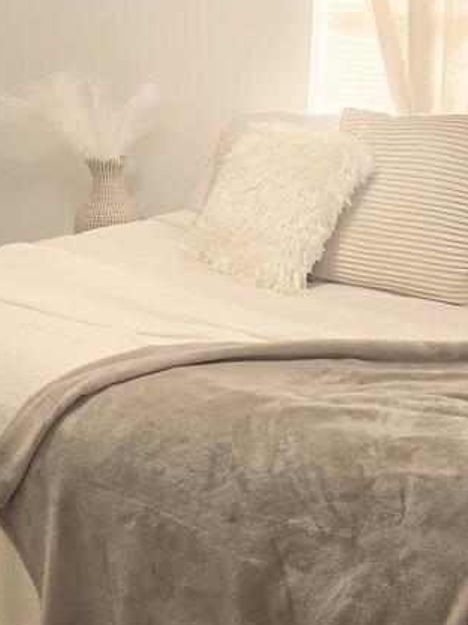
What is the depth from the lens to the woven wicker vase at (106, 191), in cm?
302.1
